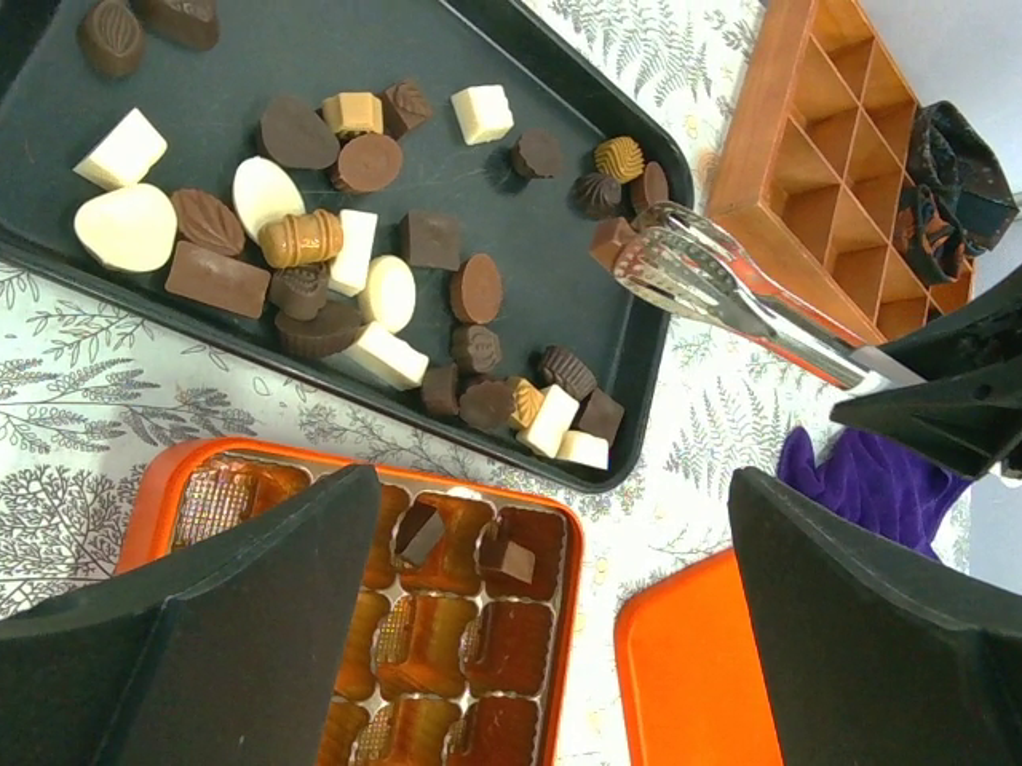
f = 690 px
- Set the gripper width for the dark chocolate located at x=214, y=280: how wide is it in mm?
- Best guess: 20 millimeters.
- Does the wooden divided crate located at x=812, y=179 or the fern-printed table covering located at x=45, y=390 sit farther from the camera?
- The wooden divided crate sits farther back.
